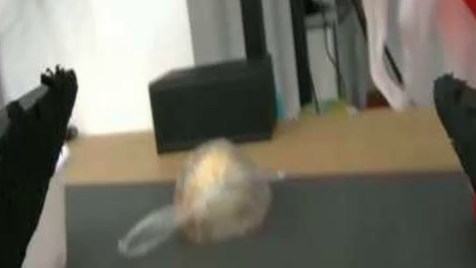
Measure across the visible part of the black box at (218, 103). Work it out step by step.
Actual size ≈ 20.8 cm
Edges: (152, 112), (275, 96)
Size in the image = √((275 − 152)² + (112 − 96)²) = 124 px
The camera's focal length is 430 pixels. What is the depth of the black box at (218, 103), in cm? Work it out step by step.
Distance = focal length × actual size ÷ size in the image = 430 × 20.8 ÷ 124 = 72.1 cm
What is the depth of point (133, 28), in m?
0.906
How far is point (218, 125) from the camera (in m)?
0.704
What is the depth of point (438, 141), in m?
0.581
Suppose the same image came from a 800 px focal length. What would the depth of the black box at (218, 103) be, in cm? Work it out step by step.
Distance = focal length × actual size ÷ size in the image = 800 × 20.8 ÷ 124 = 134.2 cm
